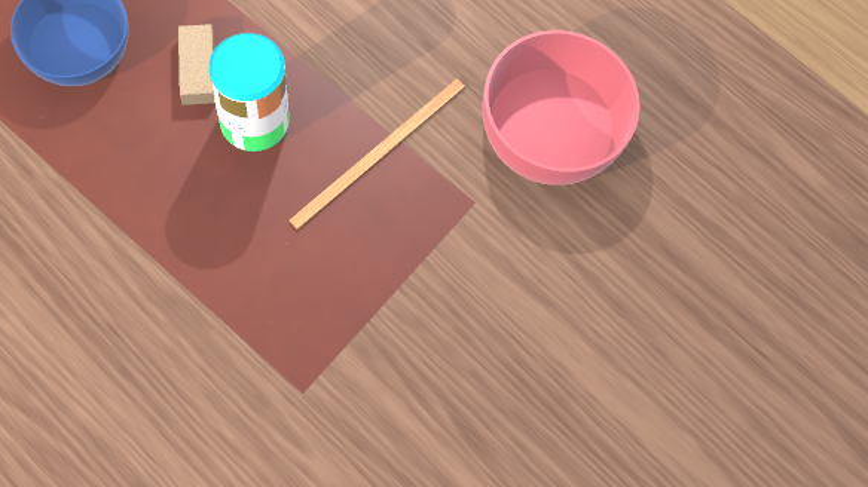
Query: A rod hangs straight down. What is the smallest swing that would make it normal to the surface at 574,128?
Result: 0°
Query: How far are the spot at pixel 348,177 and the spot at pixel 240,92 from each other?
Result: 15.5 cm
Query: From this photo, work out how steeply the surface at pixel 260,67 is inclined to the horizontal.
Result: 0°
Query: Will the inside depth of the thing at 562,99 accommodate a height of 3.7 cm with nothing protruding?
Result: yes
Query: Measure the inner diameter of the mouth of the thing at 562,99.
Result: 13.7 cm
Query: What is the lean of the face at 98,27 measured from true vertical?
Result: 90°
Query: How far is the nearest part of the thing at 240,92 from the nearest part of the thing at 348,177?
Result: 6.5 cm
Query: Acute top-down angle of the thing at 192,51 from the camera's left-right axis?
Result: 84°
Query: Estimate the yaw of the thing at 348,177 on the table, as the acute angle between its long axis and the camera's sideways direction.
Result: 44°
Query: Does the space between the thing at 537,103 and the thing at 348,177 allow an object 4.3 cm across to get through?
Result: no
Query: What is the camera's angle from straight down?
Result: 19°
